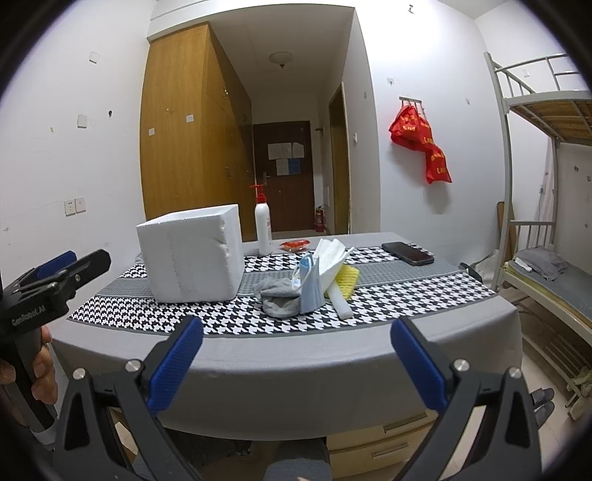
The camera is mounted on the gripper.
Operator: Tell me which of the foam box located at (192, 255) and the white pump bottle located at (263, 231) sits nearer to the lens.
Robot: the foam box
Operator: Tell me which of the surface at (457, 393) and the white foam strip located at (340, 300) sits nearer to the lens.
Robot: the surface at (457, 393)
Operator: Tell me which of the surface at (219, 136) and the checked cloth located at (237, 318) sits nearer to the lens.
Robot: the checked cloth located at (237, 318)
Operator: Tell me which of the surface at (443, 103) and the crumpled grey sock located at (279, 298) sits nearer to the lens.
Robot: the crumpled grey sock located at (279, 298)
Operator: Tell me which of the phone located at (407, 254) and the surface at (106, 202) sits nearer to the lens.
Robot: the phone located at (407, 254)
